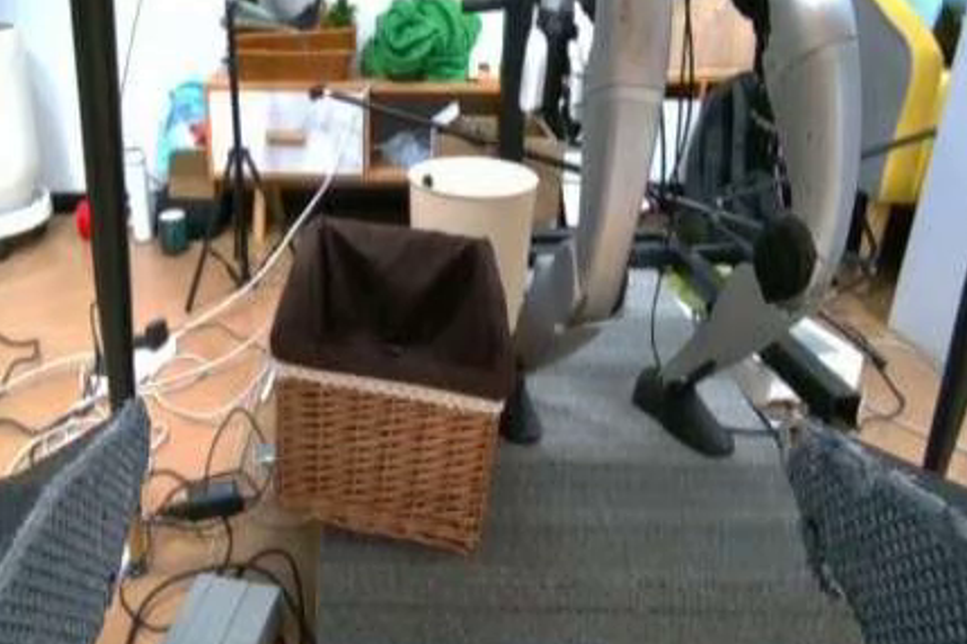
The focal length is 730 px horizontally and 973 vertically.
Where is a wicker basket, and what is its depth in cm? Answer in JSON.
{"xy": [388, 458], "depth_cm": 97.9}
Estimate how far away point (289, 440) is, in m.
0.979
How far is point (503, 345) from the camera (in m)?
1.010
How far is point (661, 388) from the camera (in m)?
1.293
